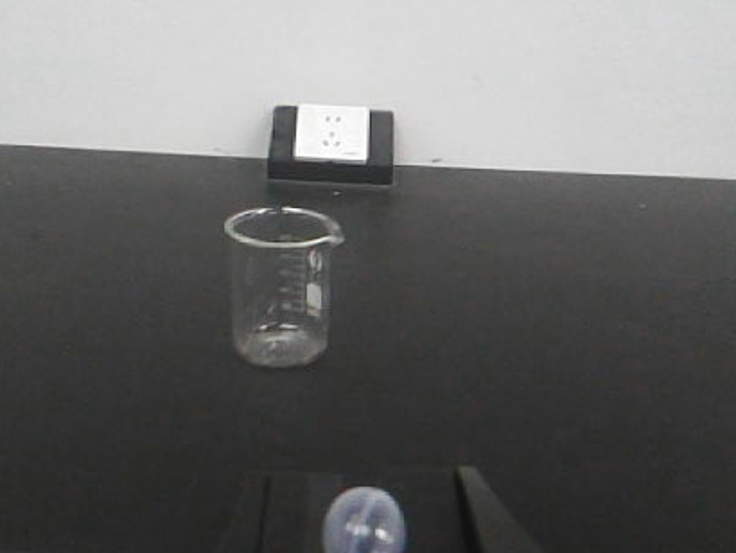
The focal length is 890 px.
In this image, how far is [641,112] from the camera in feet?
3.508

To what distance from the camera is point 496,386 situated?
0.614 metres

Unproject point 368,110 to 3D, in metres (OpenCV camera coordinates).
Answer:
(0.001, -0.198, 1.068)

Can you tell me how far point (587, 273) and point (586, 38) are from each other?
358 mm

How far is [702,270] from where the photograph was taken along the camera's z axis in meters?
0.823

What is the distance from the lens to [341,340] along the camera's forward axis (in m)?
0.668

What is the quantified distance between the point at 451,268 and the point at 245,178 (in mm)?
329

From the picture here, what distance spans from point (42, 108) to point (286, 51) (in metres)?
0.309

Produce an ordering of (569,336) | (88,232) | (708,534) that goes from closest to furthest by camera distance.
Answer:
(708,534), (569,336), (88,232)

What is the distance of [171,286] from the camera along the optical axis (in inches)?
29.41

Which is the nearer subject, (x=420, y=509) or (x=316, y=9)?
(x=420, y=509)

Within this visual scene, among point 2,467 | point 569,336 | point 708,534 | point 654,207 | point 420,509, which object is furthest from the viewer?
point 654,207

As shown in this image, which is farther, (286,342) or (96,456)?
(286,342)

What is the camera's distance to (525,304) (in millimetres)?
745

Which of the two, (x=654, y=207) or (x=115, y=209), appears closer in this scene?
(x=115, y=209)

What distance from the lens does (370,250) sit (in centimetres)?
84.0

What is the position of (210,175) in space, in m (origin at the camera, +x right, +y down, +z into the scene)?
(-0.183, -0.117, 1.031)

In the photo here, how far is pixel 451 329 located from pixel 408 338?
0.126 feet

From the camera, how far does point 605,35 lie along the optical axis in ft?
3.394

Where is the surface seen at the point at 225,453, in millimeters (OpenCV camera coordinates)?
(-85, 105, 523)

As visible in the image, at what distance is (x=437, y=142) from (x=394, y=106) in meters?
0.069

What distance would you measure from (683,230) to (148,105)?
2.084 ft

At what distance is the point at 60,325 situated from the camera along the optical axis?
0.675m
